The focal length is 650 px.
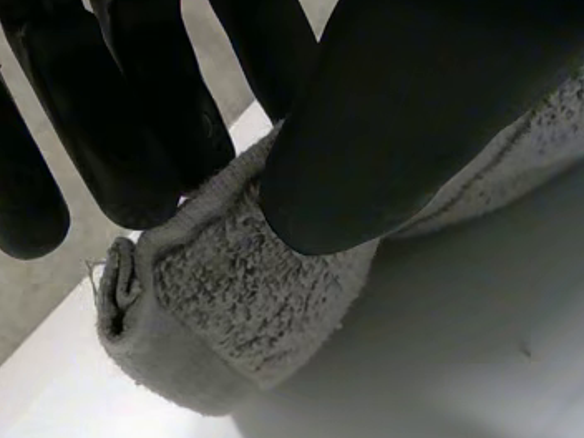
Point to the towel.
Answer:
[229,299]

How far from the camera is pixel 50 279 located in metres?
0.649

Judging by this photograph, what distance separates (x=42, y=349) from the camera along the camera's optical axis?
0.583 metres

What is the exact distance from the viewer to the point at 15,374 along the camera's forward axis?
0.580 meters

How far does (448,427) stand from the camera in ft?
0.748

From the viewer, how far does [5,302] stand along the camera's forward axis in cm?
63.1

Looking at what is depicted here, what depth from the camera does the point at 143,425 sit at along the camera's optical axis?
14.22 inches

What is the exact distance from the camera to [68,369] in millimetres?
503

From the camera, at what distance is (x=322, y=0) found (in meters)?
0.767

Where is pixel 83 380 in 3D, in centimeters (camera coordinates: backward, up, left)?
(-46.5, -12.0, 15.4)

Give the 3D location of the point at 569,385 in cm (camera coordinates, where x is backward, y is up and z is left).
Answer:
(-21.4, -5.3, -8.7)
